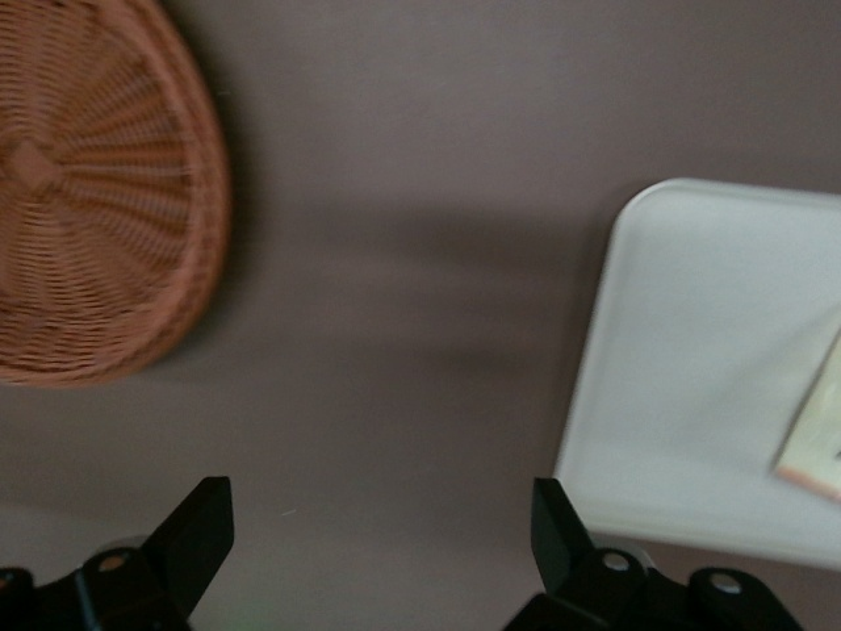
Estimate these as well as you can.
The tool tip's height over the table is twenty-one centimetres.
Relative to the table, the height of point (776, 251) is zero centimetres.
